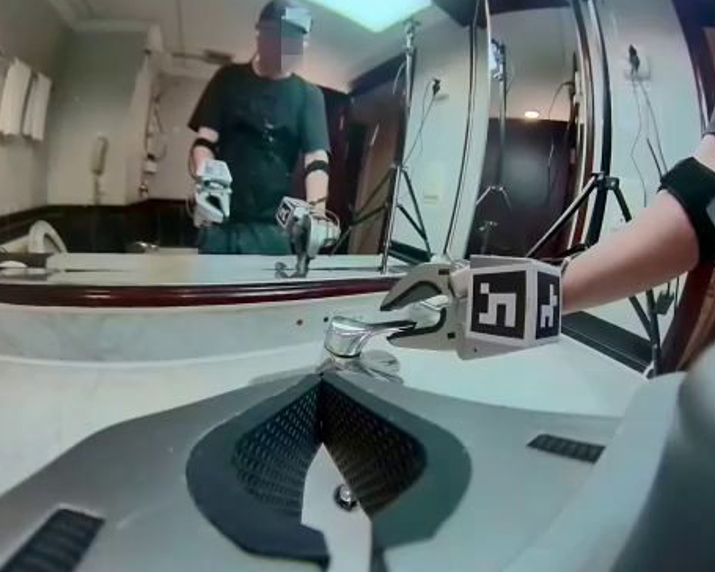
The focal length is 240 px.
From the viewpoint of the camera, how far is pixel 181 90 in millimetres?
1200

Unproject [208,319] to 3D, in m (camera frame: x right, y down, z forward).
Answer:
(-0.218, 0.056, 0.310)

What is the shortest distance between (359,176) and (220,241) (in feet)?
4.81

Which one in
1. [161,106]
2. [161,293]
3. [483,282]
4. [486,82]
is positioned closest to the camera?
[483,282]

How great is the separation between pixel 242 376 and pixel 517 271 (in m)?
0.36

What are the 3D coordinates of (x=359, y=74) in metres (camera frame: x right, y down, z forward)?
(0.070, -1.659, 1.451)

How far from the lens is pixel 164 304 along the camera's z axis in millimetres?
262

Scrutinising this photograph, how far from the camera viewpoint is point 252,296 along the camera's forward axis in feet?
1.09

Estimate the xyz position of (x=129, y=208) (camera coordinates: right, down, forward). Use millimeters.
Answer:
(-1546, -495, 1117)

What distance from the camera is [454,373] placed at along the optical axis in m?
0.45

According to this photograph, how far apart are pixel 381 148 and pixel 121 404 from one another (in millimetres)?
2021

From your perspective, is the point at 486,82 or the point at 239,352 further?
the point at 486,82

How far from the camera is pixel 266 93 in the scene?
64.2cm

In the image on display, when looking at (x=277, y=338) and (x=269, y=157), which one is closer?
(x=277, y=338)

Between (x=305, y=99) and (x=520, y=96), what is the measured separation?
85.9 cm

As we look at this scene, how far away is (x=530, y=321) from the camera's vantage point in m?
0.16

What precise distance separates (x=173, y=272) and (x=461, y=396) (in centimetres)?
77.3

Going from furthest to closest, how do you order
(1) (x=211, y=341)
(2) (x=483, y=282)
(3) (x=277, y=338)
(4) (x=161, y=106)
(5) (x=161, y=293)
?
1. (4) (x=161, y=106)
2. (3) (x=277, y=338)
3. (1) (x=211, y=341)
4. (5) (x=161, y=293)
5. (2) (x=483, y=282)

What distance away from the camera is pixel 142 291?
0.24 meters

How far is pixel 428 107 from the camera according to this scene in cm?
96.7

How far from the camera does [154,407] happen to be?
0.732 feet

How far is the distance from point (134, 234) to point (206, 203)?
147.6cm

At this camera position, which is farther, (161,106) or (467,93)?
(161,106)
